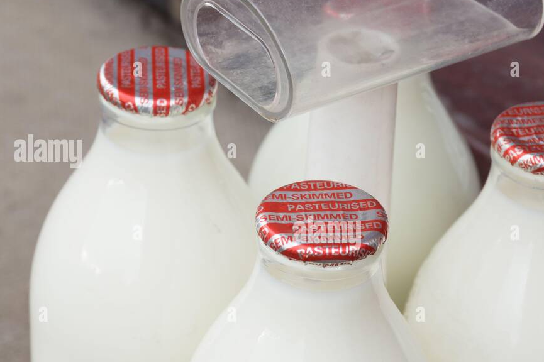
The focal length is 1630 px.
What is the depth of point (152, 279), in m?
0.503
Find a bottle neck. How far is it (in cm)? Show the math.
Pixel: (319, 271)
Edge pixels: (256, 263), (383, 276)
Size in the image = √((383 - 256)² + (276 - 263)²) = 128 px
True size ≈ 3.5 cm
Distance from the camera = focal length · true size / size in the image = 1630 · 3.5 / 128 = 44.6 cm
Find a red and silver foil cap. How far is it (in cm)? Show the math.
Pixel: (321, 223)
Edge pixels: (256, 218), (387, 228)
Size in the image = √((387 - 256)² + (228 - 218)²) = 131 px
True size ≈ 3.6 cm
Distance from the camera = focal length · true size / size in the image = 1630 · 3.6 / 131 = 44.8 cm
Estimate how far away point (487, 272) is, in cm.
49.2
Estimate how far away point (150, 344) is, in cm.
50.8
